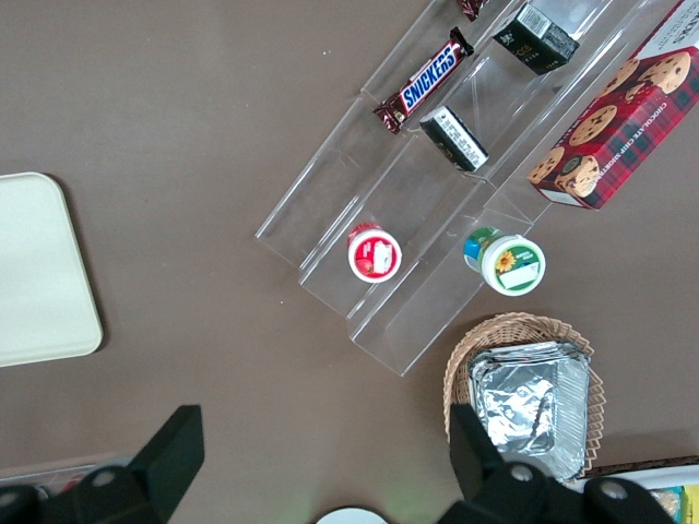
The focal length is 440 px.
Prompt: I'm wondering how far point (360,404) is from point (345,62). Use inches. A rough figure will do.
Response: 19 inches

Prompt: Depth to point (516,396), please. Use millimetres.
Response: 599 millimetres

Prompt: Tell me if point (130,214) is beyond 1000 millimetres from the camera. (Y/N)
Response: N

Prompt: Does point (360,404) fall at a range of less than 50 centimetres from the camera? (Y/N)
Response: N

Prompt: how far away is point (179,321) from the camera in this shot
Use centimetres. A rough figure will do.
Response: 61 centimetres

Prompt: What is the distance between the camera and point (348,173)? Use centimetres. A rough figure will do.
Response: 57 centimetres

